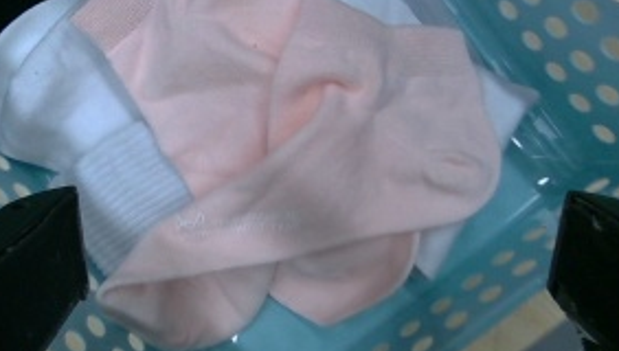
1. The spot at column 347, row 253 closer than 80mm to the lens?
no
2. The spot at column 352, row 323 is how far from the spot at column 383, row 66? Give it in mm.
107mm
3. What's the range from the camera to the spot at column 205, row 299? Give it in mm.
189mm
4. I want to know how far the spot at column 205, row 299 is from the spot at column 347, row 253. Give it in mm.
60mm
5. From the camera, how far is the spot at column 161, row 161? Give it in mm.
185mm
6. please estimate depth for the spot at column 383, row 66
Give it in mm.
167mm
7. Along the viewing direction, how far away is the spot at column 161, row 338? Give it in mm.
179mm
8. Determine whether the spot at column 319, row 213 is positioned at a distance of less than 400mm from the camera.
yes
